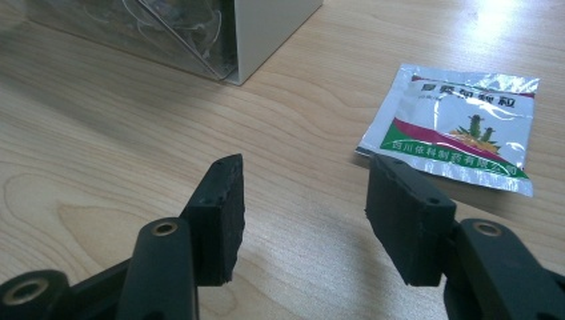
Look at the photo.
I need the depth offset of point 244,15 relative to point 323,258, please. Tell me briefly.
It's 4.9 centimetres deeper.
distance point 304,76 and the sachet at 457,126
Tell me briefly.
Somewhere around 9.5 centimetres.
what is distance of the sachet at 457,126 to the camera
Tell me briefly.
About 14.2 centimetres from the camera.
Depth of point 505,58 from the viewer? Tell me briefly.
Looks like 18.5 centimetres.
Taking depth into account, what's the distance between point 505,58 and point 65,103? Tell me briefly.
That's roughly 29.1 centimetres.
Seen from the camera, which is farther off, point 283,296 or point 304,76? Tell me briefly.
Point 304,76 is further away.
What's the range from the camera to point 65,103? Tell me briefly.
About 19.3 centimetres from the camera.
